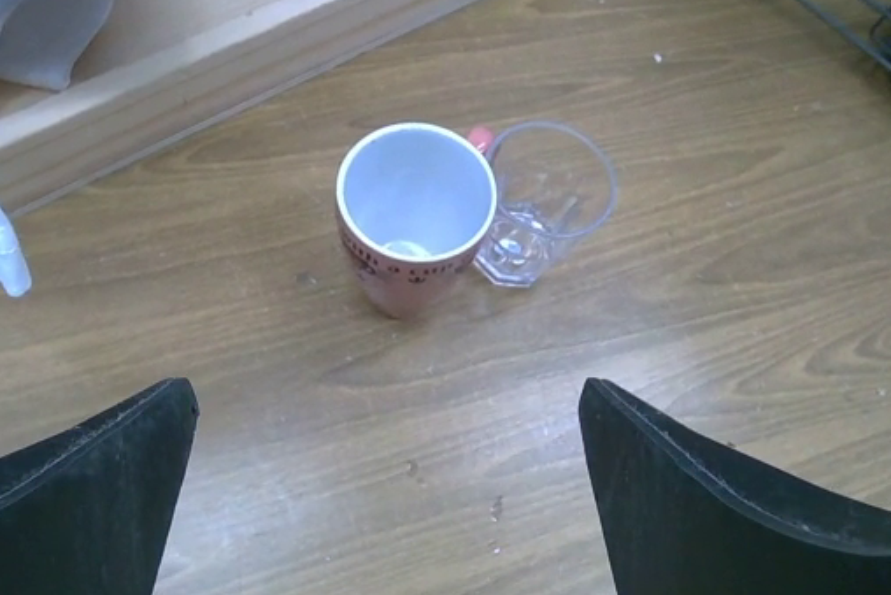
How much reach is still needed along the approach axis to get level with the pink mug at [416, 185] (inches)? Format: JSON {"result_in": 7.0}
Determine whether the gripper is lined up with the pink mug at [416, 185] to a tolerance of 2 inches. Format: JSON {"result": false}
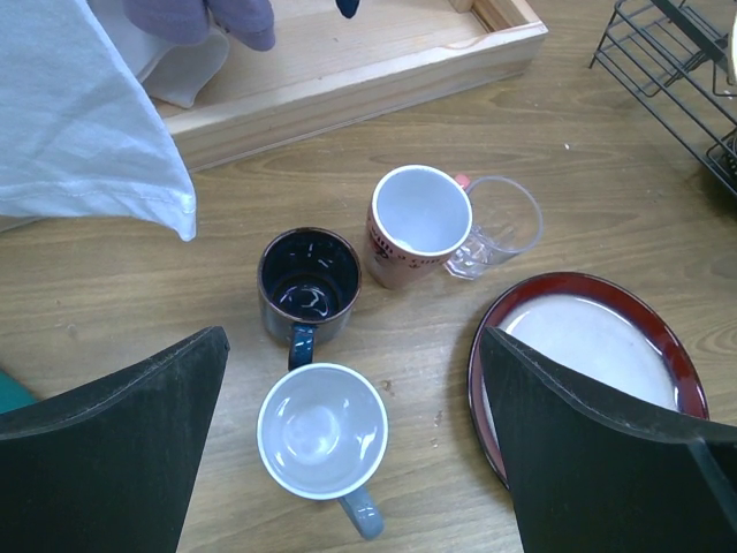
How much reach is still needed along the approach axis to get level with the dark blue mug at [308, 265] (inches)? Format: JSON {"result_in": 5.2}
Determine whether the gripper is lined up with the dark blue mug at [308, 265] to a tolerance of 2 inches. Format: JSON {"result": false}
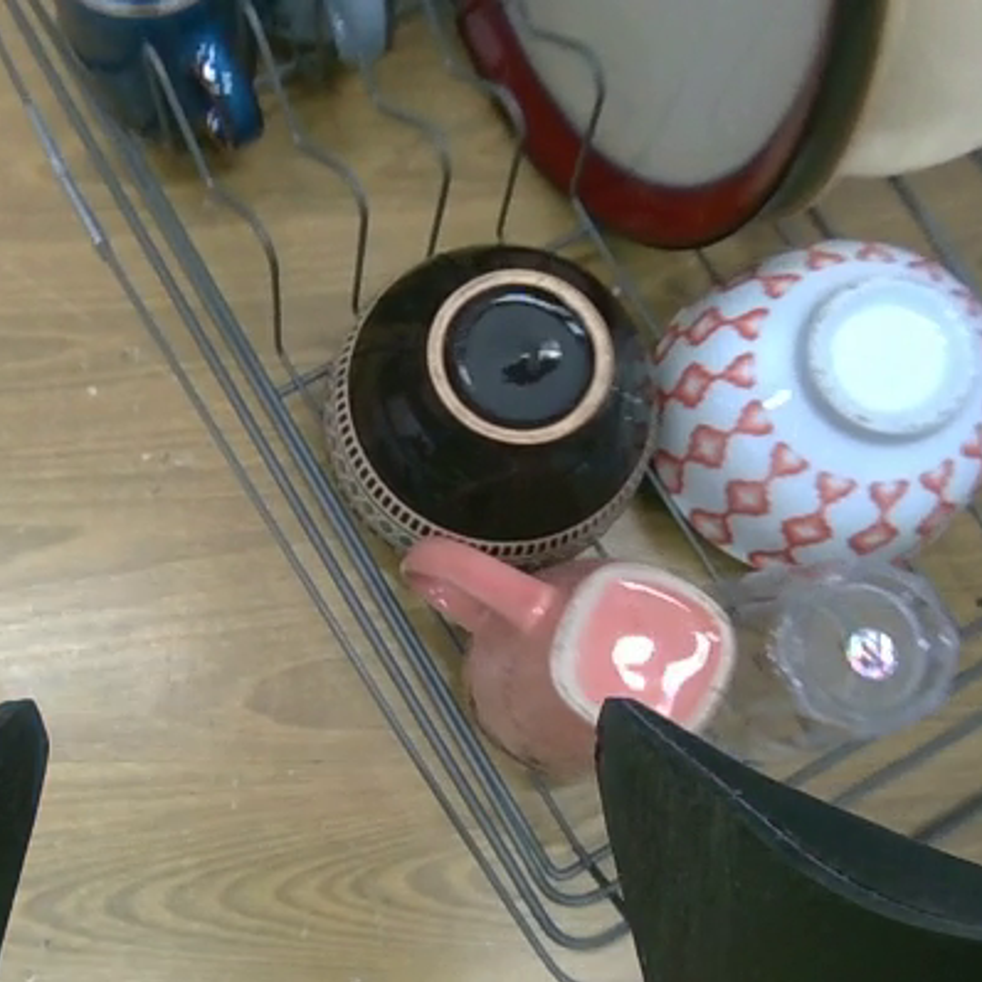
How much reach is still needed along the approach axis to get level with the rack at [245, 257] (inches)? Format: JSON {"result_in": 10.2}
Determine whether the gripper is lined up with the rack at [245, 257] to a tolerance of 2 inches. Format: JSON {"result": false}
